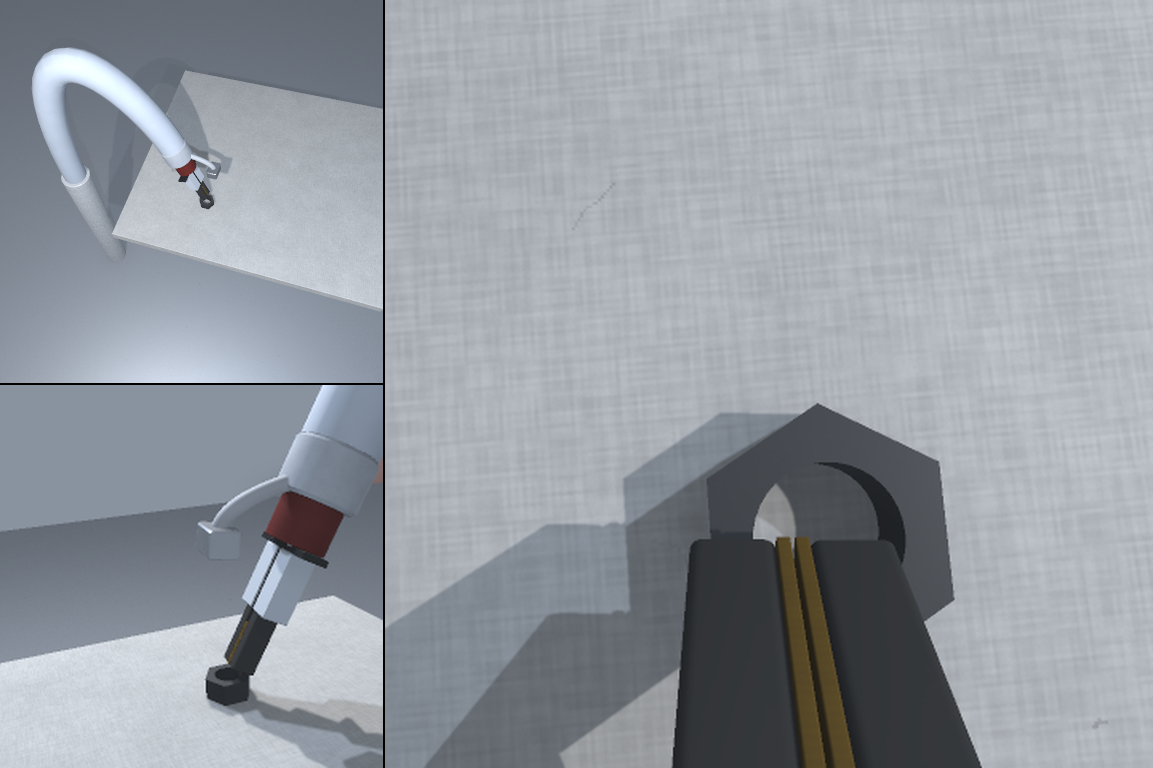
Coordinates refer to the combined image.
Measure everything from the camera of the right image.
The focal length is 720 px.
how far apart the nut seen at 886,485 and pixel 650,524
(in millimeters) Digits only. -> 46
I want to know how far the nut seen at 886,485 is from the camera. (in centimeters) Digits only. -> 11.9
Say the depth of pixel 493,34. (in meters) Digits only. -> 0.146
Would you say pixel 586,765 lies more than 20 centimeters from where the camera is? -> no
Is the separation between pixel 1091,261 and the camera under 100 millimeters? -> no
